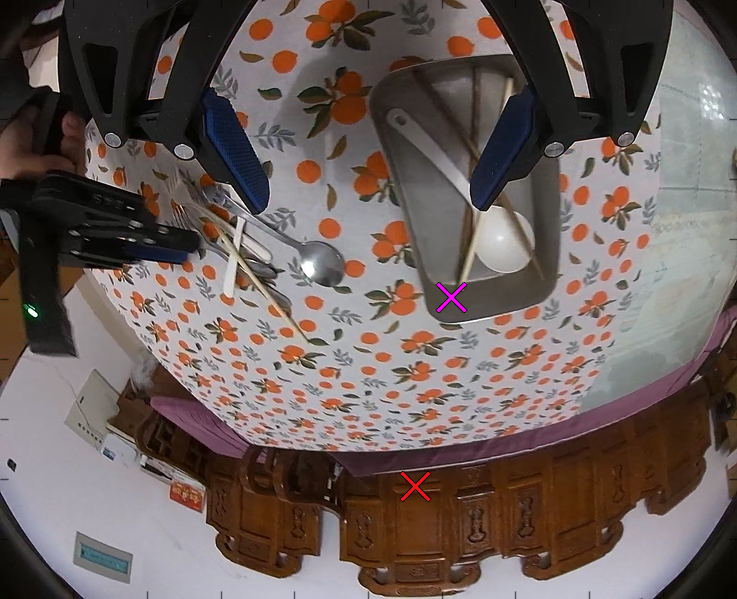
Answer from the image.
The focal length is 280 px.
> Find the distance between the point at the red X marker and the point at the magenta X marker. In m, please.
1.117 m
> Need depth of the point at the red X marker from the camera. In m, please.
0.979 m
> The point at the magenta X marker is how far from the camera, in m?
0.262 m
